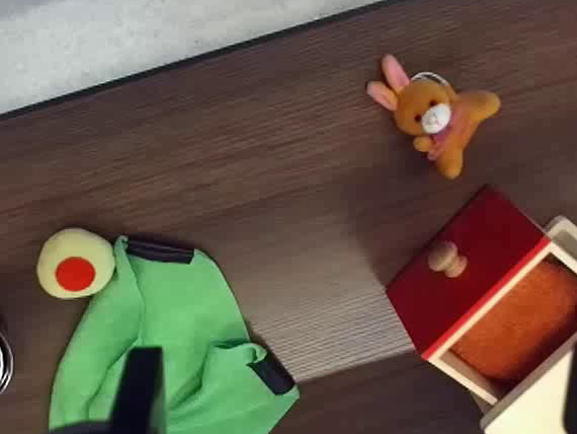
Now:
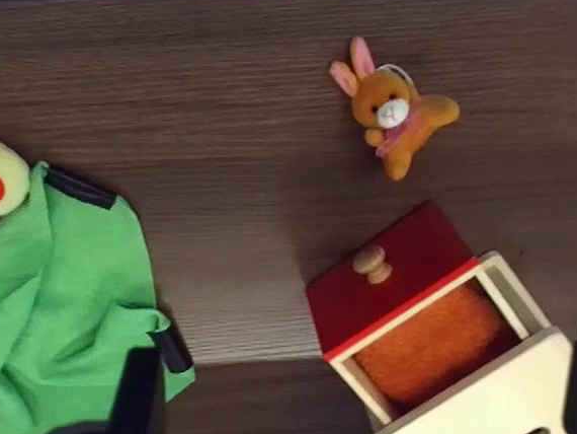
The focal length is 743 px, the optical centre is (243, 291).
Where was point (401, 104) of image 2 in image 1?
[442, 109]
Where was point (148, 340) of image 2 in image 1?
[248, 372]
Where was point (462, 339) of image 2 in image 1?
[549, 309]
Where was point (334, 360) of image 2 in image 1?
[431, 357]
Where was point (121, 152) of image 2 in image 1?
[190, 210]
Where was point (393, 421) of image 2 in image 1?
[499, 400]
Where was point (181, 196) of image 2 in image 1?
[252, 236]
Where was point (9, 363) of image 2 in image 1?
hidden
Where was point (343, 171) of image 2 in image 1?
[398, 178]
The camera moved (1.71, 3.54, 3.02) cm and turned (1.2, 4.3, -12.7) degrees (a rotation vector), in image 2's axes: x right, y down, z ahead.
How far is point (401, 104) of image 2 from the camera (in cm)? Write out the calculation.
Same point in image 1: (442, 109)
Lens distortion: small
Without the rotation = (442, 109) rotated by (-1.2, -4.3, 12.7) degrees = (415, 169)
Disparity in y = 169 − 104 = 65 px
Pixels from centre = 169 − 291 = -122 px
Depth = (focal length × move down − pixels from centre × move ahead) ÷ disparity = (743 × 3.54 − (-122) × 3.02) ÷ 65 = (2630.22 − (-368.44)) ÷ 65 = 2998.66 ÷ 65 = 46.1 cm
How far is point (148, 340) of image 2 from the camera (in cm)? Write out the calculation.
Same point in image 1: (248, 372)
Lens distortion: small
Without the rotation = (248, 372) rotated by (-1.2, -4.3, 12.7) degrees = (173, 381)
Disparity in y = 381 − 340 = 41 px
Pixels from centre = 381 − 291 = 90 px
Depth = (focal length × move down − pixels from centre × move ahead) ÷ disparity = (743 × 3.54 − 90 × 3.02) ÷ 41 = (2630.22 − 271.8) ÷ 41 = 2358.42 ÷ 41 = 57.5 cm
